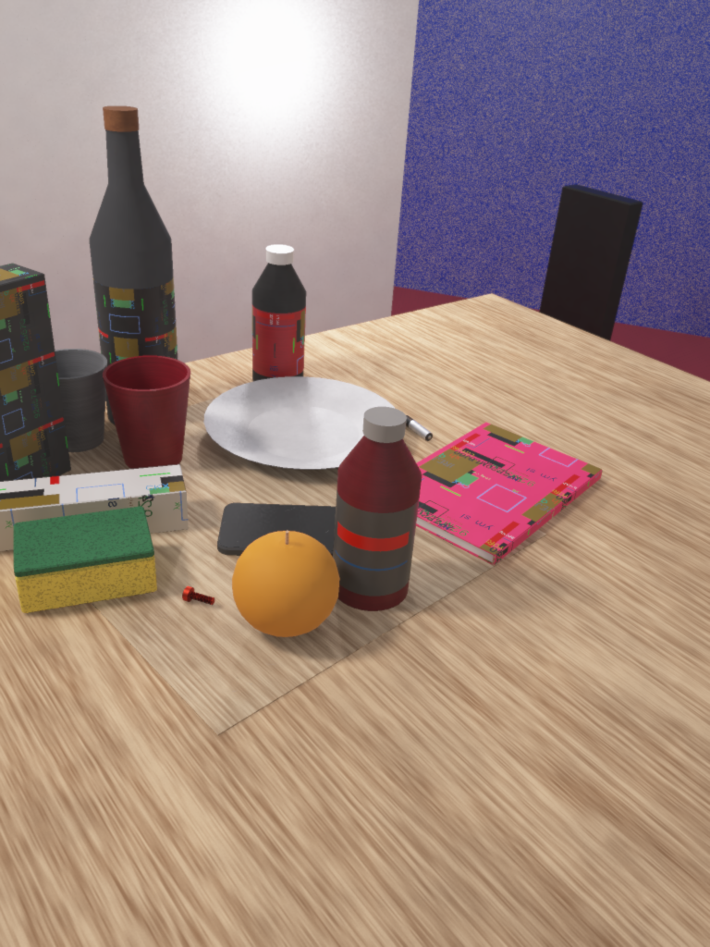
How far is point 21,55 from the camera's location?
95.9 centimetres

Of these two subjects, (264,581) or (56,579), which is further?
(56,579)

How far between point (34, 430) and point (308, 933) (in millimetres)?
481

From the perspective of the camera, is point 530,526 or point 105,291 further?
point 105,291

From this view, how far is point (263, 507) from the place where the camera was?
2.363 feet

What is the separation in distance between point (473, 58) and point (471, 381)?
9.728ft

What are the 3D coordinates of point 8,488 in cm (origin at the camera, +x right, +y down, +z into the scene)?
(-28.2, 1.2, 66.5)

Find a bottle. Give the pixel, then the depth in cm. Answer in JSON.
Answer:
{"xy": [278, 318], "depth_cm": 90.0}

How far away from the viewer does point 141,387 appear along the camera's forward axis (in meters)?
0.79

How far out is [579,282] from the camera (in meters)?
2.21

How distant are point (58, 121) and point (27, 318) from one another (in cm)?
47.5

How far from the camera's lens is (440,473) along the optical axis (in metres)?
0.79

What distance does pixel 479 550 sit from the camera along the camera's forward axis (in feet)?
2.26

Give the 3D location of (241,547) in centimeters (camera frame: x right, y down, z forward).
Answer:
(-9.3, 6.0, 66.9)

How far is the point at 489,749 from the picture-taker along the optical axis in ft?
1.70

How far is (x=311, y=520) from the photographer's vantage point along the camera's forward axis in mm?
708

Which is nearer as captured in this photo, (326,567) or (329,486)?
(326,567)

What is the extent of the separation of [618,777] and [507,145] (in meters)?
3.50
